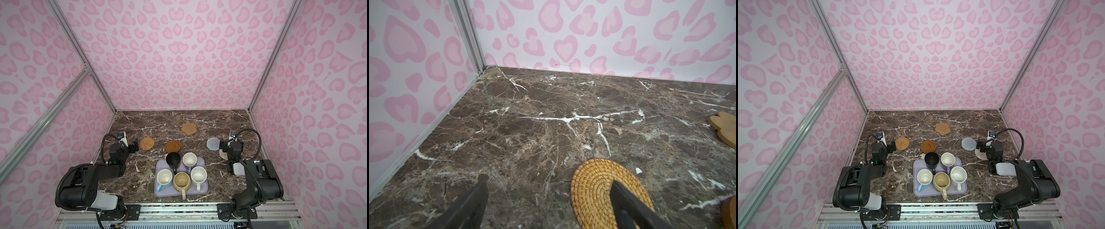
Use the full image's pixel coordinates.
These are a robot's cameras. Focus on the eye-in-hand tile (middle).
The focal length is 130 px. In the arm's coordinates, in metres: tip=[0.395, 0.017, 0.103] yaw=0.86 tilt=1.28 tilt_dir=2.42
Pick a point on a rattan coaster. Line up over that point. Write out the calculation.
Rattan coaster: at (593, 184)
Going straight down, the gripper lands at: (544, 217)
Gap right in the image: about 0.069 m
Gap up in the image: about 0.036 m
Image right, in the arm's axes = (cos(yaw), sin(yaw)) = (cos(0.86), sin(0.86)) = (0.652, 0.758)
Image up, in the arm's axes = (-sin(yaw), cos(yaw)) = (-0.758, 0.652)
Move = gap right * image right + gap up * image up = 0.069 * (0.652, 0.758) + 0.036 * (-0.758, 0.652) = (0.018, 0.076) m
Target = tip + move = (0.395, 0.017) + (0.018, 0.076) = (0.413, 0.093) m
Length of the move = sqrt(0.018^2 + 0.076^2) = 0.078 m
Already lined up (within 0.02 m)? 0.078 >= 0.02, so no
